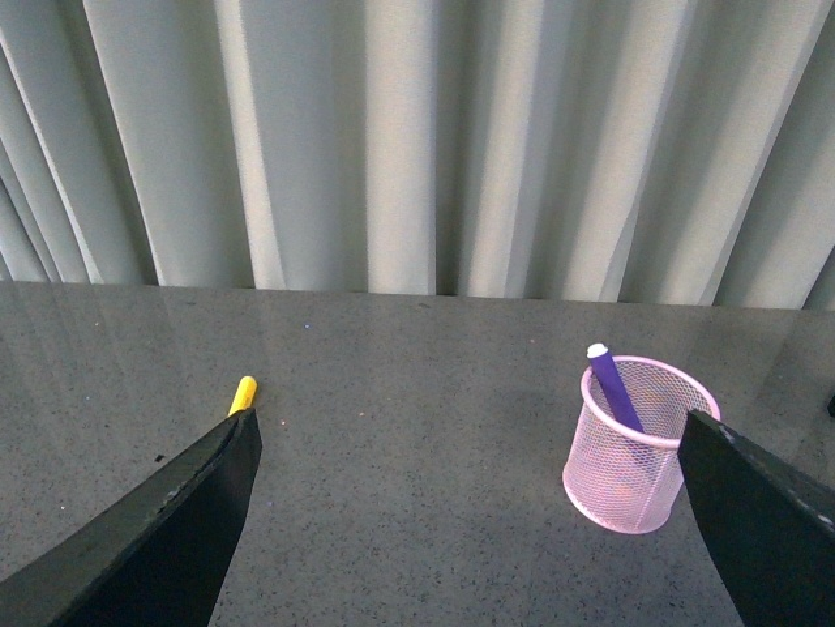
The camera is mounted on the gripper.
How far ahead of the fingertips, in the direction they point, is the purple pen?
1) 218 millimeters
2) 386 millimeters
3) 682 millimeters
1
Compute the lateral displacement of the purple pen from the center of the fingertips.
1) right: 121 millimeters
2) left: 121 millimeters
1
